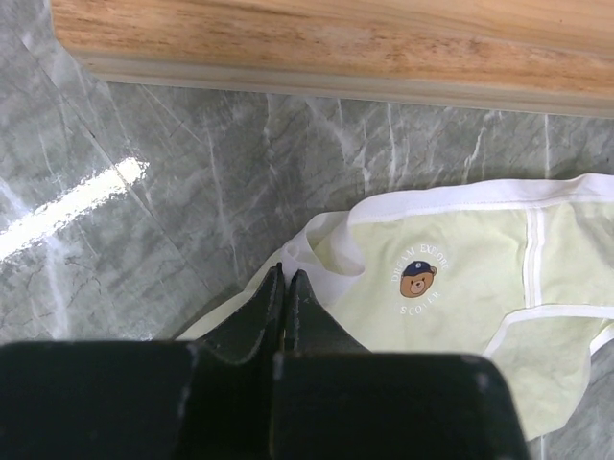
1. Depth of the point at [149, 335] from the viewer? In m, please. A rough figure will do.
The camera is separated from the point at [149, 335] by 0.16 metres.
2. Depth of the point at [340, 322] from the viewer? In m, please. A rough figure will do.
The camera is separated from the point at [340, 322] by 0.19 metres.
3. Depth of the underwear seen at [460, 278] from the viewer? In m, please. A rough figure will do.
The camera is separated from the underwear seen at [460, 278] by 0.21 metres.
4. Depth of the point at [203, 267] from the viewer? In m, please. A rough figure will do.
The camera is separated from the point at [203, 267] by 0.17 metres.
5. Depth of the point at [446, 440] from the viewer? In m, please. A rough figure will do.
The camera is separated from the point at [446, 440] by 0.03 metres.
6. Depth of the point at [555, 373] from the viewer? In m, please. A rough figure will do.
The camera is separated from the point at [555, 373] by 0.23 metres.
